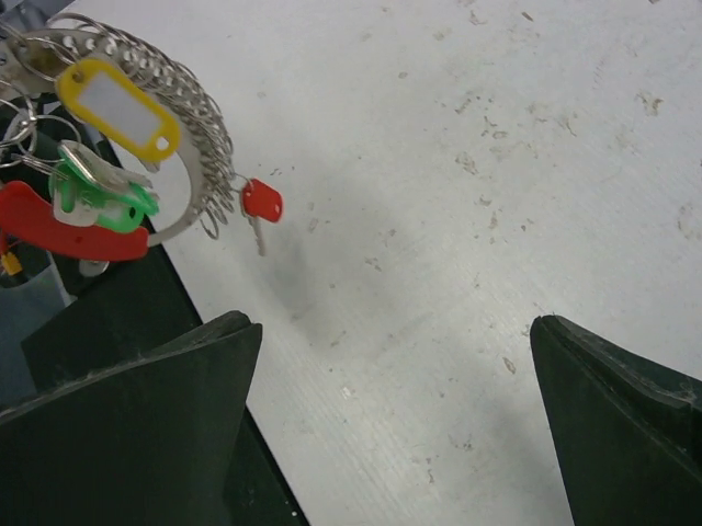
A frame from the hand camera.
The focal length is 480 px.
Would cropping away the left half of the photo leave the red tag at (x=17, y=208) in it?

no

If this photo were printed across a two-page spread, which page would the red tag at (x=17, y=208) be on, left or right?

left

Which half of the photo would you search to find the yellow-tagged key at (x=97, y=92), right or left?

left

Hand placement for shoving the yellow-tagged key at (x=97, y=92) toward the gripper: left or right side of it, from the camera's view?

left

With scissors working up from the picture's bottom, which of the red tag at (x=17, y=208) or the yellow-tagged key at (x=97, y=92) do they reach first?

the red tag

